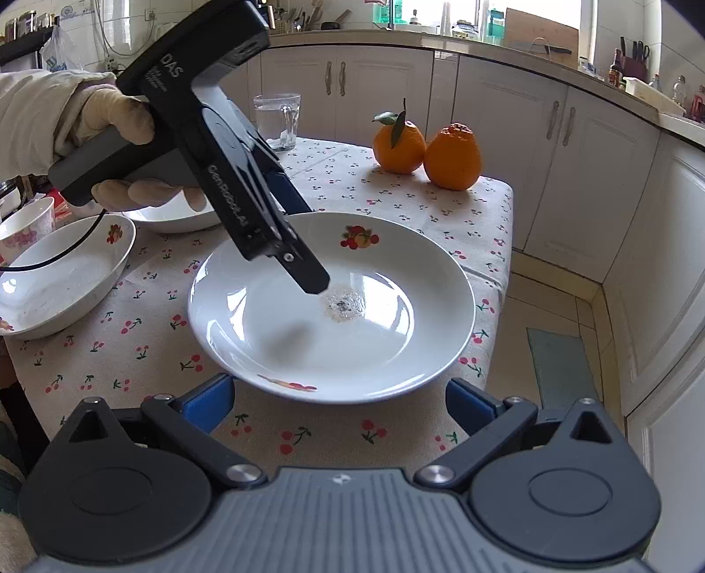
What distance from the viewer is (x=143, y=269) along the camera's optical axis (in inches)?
10.08

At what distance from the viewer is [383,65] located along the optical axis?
0.937 meters

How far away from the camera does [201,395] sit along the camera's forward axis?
0.326ft

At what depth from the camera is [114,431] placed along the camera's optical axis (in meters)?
0.062

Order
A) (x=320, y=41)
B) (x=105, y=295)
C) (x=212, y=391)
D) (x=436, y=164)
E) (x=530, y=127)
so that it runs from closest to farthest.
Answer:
(x=212, y=391), (x=105, y=295), (x=436, y=164), (x=530, y=127), (x=320, y=41)

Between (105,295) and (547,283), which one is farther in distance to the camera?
(547,283)

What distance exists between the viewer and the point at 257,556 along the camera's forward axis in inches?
1.41

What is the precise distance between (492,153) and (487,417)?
1140 mm

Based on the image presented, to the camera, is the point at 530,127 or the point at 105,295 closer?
the point at 105,295

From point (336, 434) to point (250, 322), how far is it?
0.265 feet

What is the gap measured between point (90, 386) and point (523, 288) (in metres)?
1.285

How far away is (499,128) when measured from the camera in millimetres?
901

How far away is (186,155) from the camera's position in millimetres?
131

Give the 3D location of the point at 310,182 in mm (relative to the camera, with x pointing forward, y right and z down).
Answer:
(403, -40, -155)

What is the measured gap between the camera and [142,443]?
0.077 meters

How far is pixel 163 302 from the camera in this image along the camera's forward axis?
22.6 centimetres

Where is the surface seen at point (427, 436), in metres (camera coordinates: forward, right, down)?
(0.157, 0.045, 0.070)

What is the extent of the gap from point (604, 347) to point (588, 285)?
0.302m

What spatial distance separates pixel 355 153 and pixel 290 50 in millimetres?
955

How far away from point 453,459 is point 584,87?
3.798ft

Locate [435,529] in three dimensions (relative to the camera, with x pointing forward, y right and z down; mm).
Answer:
(41, 15, 35)

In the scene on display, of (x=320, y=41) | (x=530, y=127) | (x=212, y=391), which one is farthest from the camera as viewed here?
(x=320, y=41)

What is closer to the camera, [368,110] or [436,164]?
[436,164]
